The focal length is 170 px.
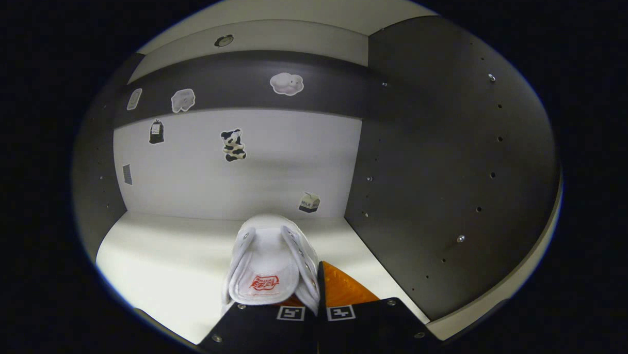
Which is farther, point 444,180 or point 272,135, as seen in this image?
point 272,135

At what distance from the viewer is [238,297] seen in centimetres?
7.0

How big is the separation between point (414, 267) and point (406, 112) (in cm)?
19.2

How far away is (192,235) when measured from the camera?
0.646 ft

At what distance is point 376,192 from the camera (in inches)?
8.39

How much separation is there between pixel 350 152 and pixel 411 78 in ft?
0.534

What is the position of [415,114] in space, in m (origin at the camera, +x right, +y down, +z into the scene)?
(0.107, -0.077, 0.139)

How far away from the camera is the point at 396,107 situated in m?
0.167

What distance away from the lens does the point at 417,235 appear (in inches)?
5.26

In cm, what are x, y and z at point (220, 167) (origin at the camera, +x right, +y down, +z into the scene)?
(-14.2, -1.8, 22.2)

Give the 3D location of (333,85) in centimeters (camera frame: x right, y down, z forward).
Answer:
(2.9, -15.8, 21.5)

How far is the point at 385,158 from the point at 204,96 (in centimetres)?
27.4

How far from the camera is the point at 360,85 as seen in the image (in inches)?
8.74

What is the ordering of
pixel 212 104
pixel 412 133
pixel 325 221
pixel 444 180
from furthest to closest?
pixel 325 221 > pixel 212 104 > pixel 412 133 > pixel 444 180

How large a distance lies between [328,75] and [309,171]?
17.8 cm

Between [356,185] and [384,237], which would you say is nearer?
[384,237]

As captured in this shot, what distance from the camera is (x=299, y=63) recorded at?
0.623 ft

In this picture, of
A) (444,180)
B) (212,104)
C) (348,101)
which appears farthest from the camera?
(348,101)

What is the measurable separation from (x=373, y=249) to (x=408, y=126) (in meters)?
0.193

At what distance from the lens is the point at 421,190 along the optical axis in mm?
137

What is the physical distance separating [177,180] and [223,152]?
10.6 centimetres

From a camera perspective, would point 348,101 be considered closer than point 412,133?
No

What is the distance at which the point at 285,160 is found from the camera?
244 mm
